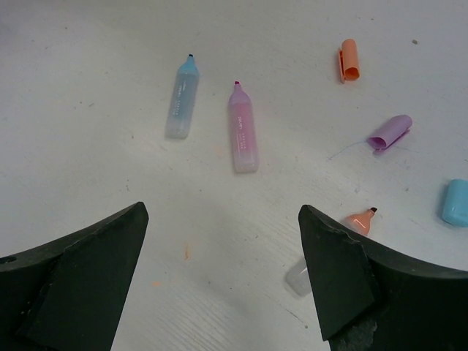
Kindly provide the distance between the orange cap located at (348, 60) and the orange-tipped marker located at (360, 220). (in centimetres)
Somewhere around 16.8cm.
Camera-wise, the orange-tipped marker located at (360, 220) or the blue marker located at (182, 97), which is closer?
The orange-tipped marker is nearer the lens.
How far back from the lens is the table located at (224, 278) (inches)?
Close to 10.1in.
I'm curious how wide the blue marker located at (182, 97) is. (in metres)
0.024m
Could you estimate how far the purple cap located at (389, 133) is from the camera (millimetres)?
The camera is 270mm from the purple cap located at (389, 133).
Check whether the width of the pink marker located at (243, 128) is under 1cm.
Nope.
